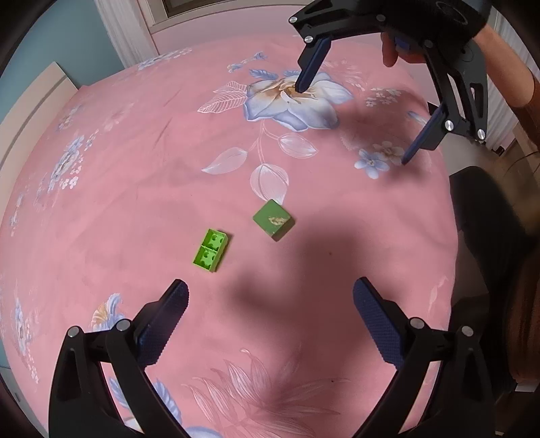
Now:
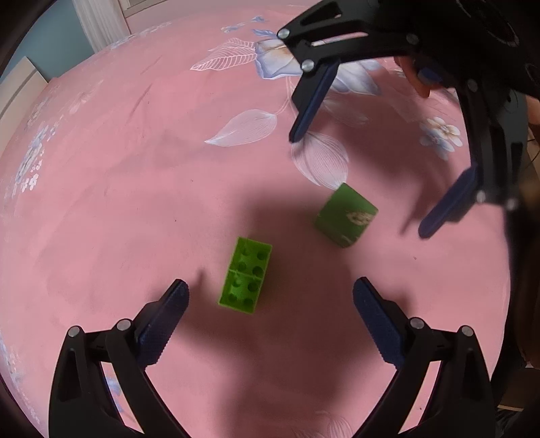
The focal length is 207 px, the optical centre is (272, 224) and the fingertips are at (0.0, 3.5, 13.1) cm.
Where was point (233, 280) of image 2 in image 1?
[204, 253]
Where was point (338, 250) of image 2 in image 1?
[272, 242]
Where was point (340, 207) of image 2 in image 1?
[265, 213]
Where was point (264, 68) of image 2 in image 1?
[249, 111]
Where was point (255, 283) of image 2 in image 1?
[215, 255]
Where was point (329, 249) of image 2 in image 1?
[266, 242]
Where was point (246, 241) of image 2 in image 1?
[214, 232]
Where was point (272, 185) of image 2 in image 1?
[236, 200]
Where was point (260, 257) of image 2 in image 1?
[220, 241]
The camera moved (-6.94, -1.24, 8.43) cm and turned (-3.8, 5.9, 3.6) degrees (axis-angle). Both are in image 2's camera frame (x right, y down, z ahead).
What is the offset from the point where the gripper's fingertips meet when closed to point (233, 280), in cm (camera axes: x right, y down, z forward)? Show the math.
In image 1: (204, 253)
Lens distortion: too large to triangulate
Estimated depth ≈ 12.1 cm
Right of the camera ≈ -2.4 cm
Down from the camera ≈ 3.4 cm
Offset = (right, down, depth) − fingertips = (-2.4, 3.4, 12.1) − (0.0, 3.5, 13.1) = (-2.4, -0.1, -1.0) cm
Would closing now pinch that exact spot? maybe
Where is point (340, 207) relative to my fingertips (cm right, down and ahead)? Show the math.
In image 1: (265, 213)
Lens distortion: small
With the camera's turn undone = (265, 213) rotated by (3.8, -5.9, -3.6) degrees = (242, 200)
Shift in x = 242 − 340 = -98 px
Pixels from centre = 242 − 272 = -30 px
Depth = (focal length × move right − pixels from centre × move ahead) ÷ shift = (207 × (-6.94) − (-30) × 8.43) ÷ (-98) = (-1436.58 − (-252.9)) ÷ (-98) = -1183.68 ÷ (-98) = 12.1 cm
Right of the camera ≈ 4.2 cm
Down from the camera ≈ -1.0 cm
Offset = (right, down, depth) − fingertips = (4.2, -1.0, 12.1) − (0.0, 3.5, 13.1) = (4.2, -4.5, -1.0) cm
Would closing now pinch that exact spot? no
